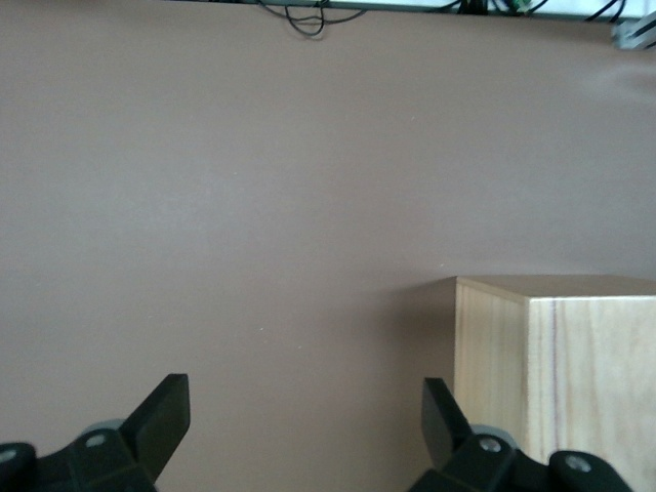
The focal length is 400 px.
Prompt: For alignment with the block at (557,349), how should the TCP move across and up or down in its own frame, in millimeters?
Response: Right by 255 mm / down by 68 mm

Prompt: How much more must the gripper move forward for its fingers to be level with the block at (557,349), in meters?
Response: 0.259 m

